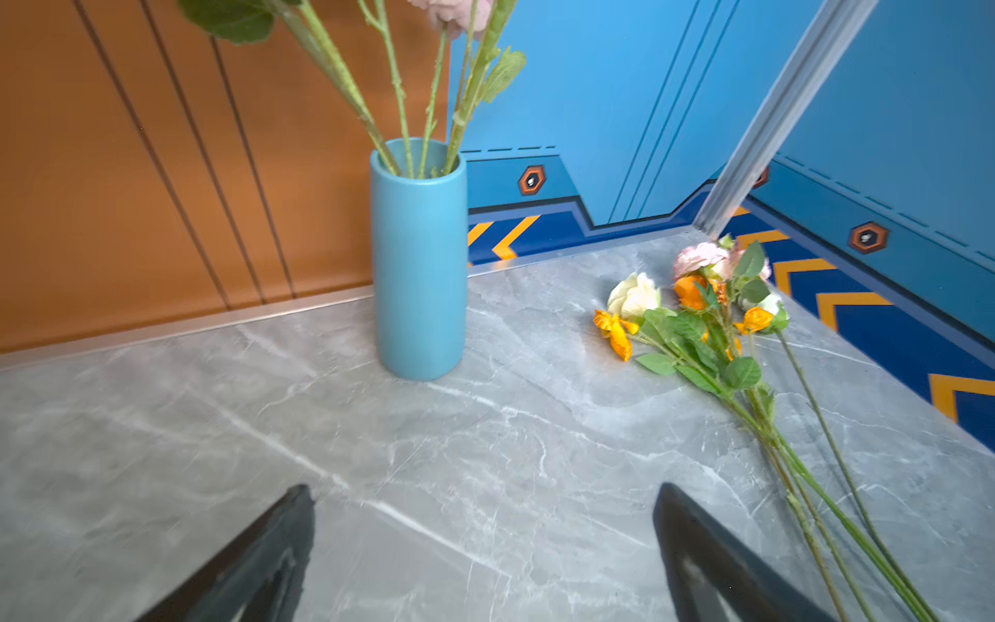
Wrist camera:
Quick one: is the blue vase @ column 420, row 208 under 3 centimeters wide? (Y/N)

N

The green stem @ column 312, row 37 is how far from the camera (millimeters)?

About 158 millimeters.

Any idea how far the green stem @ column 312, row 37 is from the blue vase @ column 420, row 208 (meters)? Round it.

It comes to 0.11 meters.

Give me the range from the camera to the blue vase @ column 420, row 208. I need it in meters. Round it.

The blue vase @ column 420, row 208 sits about 0.25 meters away.

